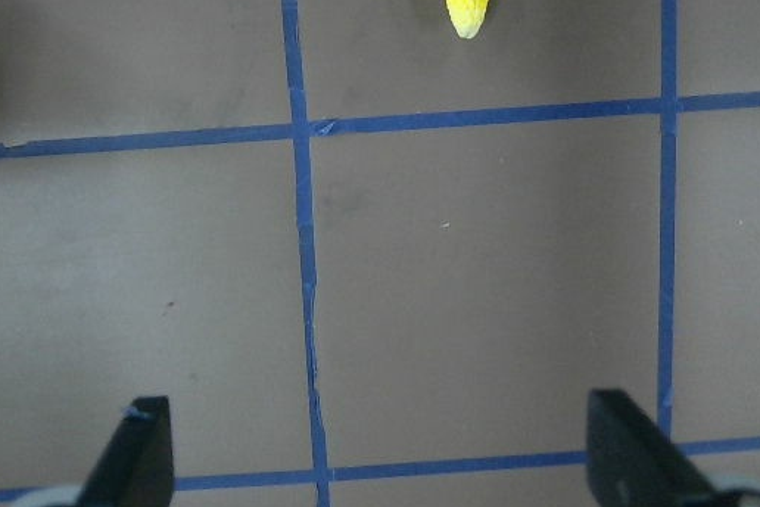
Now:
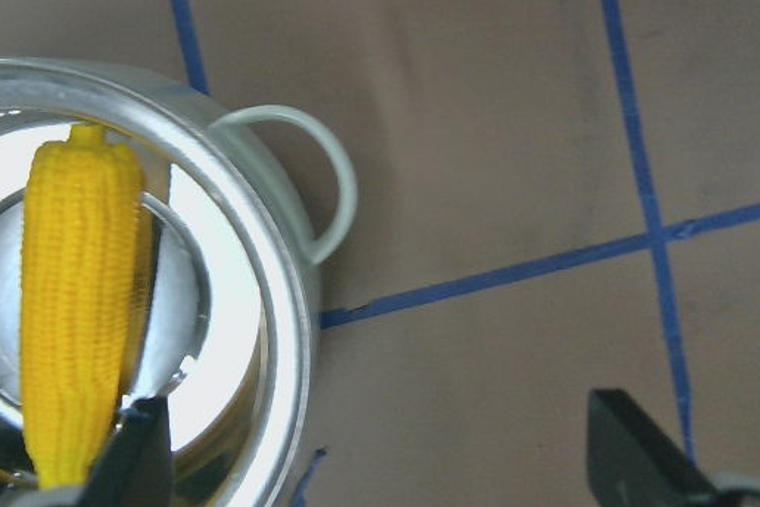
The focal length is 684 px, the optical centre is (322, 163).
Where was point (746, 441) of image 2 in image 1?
[363, 334]
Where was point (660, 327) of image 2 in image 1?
[294, 214]
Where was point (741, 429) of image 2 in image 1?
[361, 322]
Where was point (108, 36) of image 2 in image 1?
out of view
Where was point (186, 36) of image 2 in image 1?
out of view
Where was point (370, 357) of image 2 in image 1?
[21, 194]
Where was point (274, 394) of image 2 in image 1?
out of view
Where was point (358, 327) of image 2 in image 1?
[12, 165]
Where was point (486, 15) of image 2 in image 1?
out of view
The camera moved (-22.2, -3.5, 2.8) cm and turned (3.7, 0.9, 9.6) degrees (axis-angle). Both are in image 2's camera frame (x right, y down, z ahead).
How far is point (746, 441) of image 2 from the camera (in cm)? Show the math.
Match in image 1: (363, 334)
Lens distortion: small
Corrected for the turn = (363, 334) rotated by (-3.7, -0.9, -9.6) degrees = (385, 373)
Shift in x = 385 - 746 = -361 px
Pixels from centre = 385 - 322 = 63 px
Depth = (focal length * move right - pixels from centre * move ahead) / shift = (684 * (-22.2) - 63 * 2.8) / (-361) = (-15184.8 - 176.4) / (-361) = -15361.2 / (-361) = 42.6 cm
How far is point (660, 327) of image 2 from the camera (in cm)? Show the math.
Match in image 1: (294, 214)
Lens distortion: small
Corrected for the turn = (294, 214) rotated by (-3.7, -0.9, -9.6) degrees = (296, 263)
Shift in x = 296 - 660 = -364 px
Pixels from centre = 296 - 322 = -26 px
Depth = (focal length * move right - pixels from centre * move ahead) / shift = (684 * (-22.2) - (-26) * 2.8) / (-364) = (-15184.8 - (-72.8)) / (-364) = -15112 / (-364) = 41.5 cm
